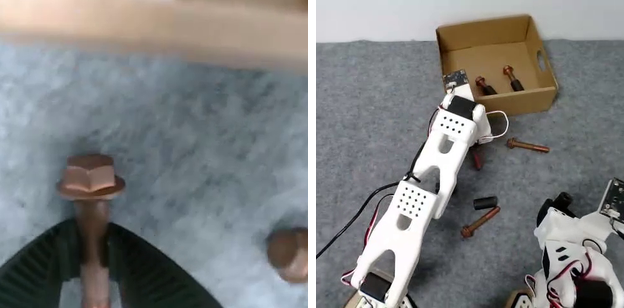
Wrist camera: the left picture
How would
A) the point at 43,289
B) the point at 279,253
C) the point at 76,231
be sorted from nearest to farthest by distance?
the point at 43,289 → the point at 76,231 → the point at 279,253

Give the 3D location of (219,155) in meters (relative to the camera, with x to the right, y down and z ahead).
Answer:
(0.022, 0.000, 0.132)

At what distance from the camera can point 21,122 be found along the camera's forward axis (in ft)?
0.37

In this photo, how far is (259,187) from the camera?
13.9 cm

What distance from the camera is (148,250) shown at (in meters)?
0.11

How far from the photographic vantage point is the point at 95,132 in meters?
0.12

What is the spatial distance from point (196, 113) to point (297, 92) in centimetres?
3.5

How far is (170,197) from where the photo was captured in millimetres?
131

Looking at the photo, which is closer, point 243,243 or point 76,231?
point 76,231

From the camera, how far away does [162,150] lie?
12.6 cm

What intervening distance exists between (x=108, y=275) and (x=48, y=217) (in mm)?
27

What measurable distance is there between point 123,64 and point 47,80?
24 millimetres

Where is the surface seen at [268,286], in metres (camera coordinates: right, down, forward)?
(0.044, 0.052, 0.151)

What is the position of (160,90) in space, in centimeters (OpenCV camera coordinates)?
(0.2, -2.0, 12.1)

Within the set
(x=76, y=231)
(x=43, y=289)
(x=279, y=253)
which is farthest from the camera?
(x=279, y=253)

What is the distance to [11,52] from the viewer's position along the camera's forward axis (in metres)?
0.11

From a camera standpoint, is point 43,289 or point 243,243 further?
point 243,243

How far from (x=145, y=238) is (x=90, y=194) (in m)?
0.04

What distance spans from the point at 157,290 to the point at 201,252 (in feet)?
0.15

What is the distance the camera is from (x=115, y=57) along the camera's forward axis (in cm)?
11.5

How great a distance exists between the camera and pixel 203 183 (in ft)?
0.44

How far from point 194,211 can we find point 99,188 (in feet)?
0.14

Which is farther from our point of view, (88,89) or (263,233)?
(263,233)
